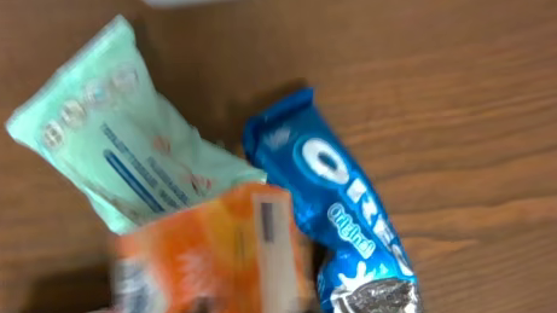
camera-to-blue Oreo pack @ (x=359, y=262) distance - 0.191 m.
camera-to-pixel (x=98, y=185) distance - 0.179 m.
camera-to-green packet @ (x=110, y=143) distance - 0.183 m.
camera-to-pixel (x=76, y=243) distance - 0.204 m.
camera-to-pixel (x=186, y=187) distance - 0.183 m.
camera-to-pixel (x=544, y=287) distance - 0.257 m.
